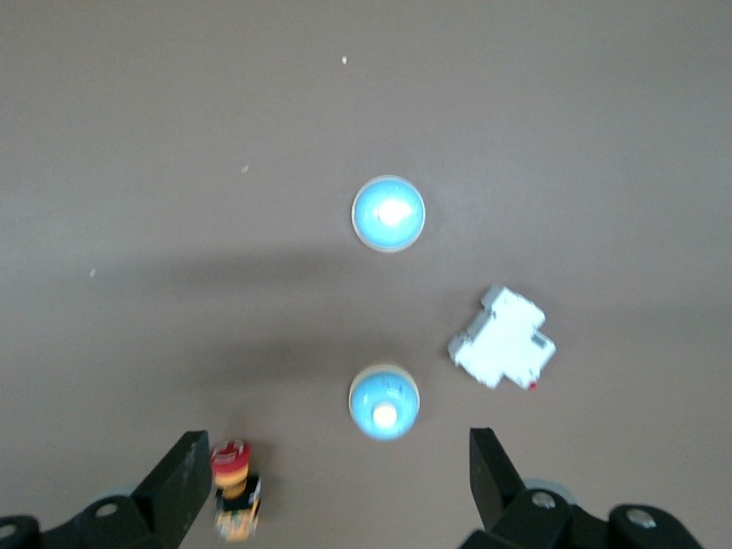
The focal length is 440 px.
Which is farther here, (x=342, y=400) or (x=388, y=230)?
(x=342, y=400)

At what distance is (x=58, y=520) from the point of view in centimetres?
41.7

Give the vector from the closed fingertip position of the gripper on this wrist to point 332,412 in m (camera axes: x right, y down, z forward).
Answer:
(-0.023, 0.067, 0.247)

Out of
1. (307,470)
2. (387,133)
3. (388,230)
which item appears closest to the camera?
(388,230)

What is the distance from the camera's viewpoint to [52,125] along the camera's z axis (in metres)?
0.384

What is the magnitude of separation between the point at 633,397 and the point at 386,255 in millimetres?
266

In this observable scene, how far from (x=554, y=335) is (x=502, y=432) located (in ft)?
0.337

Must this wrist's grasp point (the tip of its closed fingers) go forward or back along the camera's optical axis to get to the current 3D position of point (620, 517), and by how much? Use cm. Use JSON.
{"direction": "back", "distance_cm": 6.7}

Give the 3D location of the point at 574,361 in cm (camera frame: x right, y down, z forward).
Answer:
(19.0, 7.9, 40.6)

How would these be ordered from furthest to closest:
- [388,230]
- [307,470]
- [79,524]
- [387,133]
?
[307,470] > [387,133] > [388,230] > [79,524]

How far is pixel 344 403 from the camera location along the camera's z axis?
1.345 ft

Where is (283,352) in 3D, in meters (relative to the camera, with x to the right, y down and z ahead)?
(-0.078, 0.070, 0.405)

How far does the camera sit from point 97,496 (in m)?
0.415

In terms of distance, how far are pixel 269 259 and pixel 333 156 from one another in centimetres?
10.7

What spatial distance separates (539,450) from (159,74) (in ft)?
1.581

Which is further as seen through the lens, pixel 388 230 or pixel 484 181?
pixel 484 181

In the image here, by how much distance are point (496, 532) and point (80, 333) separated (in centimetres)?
42.5

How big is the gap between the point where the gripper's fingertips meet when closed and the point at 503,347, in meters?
0.240

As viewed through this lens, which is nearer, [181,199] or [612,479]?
[181,199]

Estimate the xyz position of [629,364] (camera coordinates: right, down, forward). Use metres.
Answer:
(0.241, 0.081, 0.406)

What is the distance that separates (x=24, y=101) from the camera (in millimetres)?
382

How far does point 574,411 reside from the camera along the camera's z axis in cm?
41.0

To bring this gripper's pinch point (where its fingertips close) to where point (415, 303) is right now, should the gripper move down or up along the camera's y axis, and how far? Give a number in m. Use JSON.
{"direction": "up", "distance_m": 0.035}

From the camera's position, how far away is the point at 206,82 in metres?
0.381

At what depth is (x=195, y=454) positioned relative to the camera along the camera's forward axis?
13.6 cm

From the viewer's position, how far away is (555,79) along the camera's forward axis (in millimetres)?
383

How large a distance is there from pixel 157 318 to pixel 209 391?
8.2 cm
